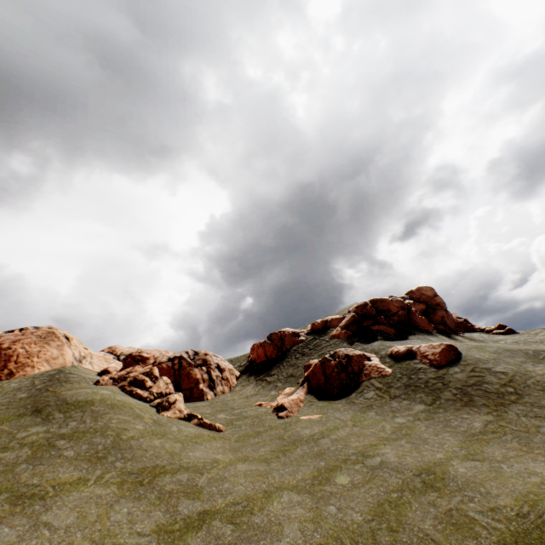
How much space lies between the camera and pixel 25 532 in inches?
307

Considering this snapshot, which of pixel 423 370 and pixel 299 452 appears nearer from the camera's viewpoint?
pixel 299 452

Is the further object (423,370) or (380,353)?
(380,353)

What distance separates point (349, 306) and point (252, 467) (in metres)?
29.8

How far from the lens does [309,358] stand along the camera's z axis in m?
29.8

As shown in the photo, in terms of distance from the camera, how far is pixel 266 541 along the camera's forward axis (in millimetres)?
7992

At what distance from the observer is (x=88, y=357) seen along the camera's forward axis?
49906 millimetres

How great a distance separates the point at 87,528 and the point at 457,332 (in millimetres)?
41074

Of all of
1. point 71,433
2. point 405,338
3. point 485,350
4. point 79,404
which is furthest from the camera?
point 405,338

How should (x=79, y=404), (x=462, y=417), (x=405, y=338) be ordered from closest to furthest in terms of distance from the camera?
1. (x=462, y=417)
2. (x=79, y=404)
3. (x=405, y=338)

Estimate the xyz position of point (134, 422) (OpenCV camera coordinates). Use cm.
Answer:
(-754, 824, 1495)

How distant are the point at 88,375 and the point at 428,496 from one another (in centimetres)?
2822

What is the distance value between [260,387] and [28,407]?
18.4 m

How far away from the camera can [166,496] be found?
10008 millimetres

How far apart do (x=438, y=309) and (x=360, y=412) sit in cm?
2768

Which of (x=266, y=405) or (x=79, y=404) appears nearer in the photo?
(x=79, y=404)

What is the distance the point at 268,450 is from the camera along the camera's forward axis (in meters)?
14.2

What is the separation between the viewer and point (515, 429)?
12625 millimetres

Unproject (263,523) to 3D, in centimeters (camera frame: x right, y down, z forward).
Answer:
(-29, 800, 870)

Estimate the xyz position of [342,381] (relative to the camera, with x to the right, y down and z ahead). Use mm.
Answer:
(5611, 8672, 21766)

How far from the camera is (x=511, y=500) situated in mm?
8219

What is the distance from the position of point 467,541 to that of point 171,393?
20060 millimetres

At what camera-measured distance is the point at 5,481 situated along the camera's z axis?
975 cm
